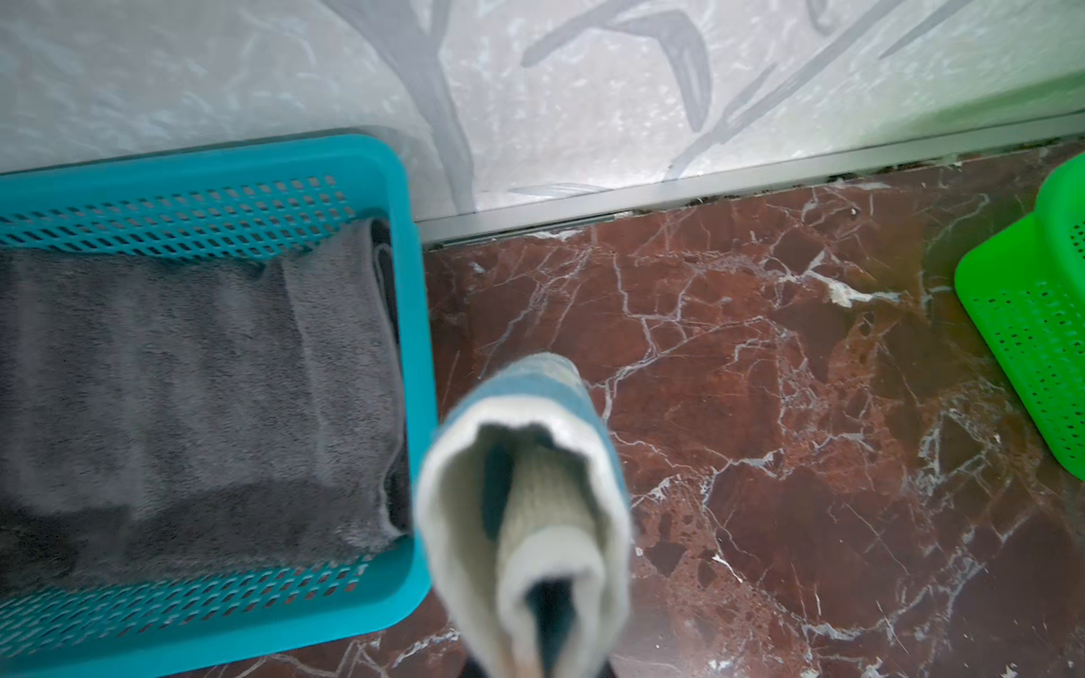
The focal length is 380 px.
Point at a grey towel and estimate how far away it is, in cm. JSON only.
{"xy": [201, 389], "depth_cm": 26.2}
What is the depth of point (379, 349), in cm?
24.8
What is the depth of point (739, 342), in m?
0.333
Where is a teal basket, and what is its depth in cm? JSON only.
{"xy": [254, 201], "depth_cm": 25.8}
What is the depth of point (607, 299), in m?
0.337
